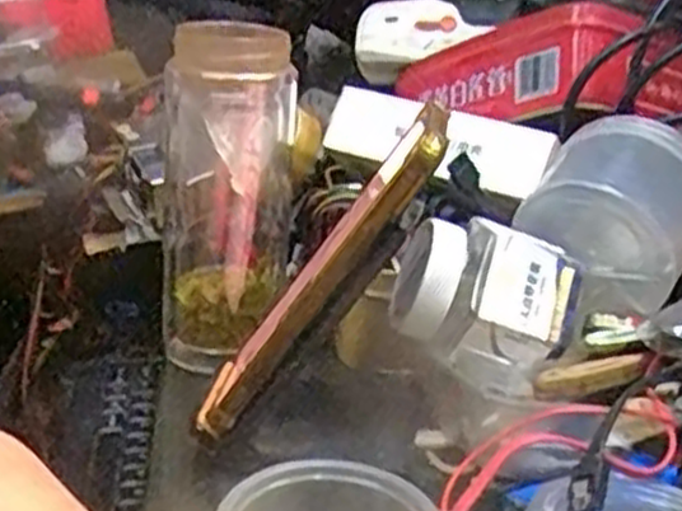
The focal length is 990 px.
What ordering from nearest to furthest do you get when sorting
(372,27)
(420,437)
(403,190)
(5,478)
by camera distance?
(5,478)
(403,190)
(420,437)
(372,27)

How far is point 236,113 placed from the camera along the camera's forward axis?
0.48 m

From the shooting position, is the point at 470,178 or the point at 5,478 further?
the point at 470,178

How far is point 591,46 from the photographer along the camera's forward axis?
51.5cm

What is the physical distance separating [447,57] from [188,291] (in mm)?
232

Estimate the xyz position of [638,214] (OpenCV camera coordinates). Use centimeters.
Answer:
(13.0, -1.8, 43.0)

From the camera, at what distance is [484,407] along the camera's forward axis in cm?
41.2

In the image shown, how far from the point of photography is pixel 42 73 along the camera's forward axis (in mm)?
820

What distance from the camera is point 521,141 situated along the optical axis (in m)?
0.51

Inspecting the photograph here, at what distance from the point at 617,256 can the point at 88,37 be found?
0.69 metres

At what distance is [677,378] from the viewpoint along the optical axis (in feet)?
1.34

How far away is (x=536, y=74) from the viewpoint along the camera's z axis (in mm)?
537

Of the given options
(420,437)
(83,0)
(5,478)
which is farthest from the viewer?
(83,0)

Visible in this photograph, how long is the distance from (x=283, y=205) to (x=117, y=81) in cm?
51.1

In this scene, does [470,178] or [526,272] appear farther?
[470,178]

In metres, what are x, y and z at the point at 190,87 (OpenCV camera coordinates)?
(-0.075, -0.084, 0.497)

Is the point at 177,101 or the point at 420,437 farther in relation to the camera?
the point at 177,101

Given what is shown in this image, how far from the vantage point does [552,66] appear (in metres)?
0.53

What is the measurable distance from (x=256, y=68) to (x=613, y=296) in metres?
0.21

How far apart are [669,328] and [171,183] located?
35.6 cm

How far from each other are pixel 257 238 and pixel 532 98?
16.9 centimetres

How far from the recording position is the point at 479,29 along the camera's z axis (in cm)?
62.3

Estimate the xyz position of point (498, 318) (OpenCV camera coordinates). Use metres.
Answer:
(0.067, 0.027, 0.420)
